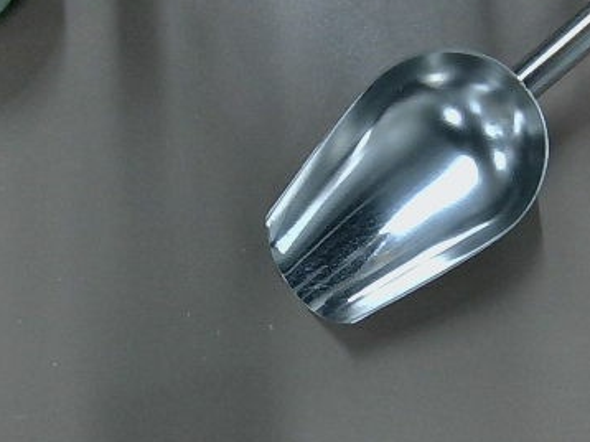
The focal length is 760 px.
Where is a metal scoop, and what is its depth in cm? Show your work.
Position in the image: (430, 167)
Edges: (424, 54), (543, 173)
Span in pixels = sqrt((543 - 424)**2 + (173 - 54)**2) = 168 px
Actual span ~ 7.9 cm
Depth = focal length * actual span / span in pixels = 760 * 7.9 / 168 = 35.7 cm
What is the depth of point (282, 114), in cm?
40.4
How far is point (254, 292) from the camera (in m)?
0.394
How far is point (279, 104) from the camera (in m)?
0.404
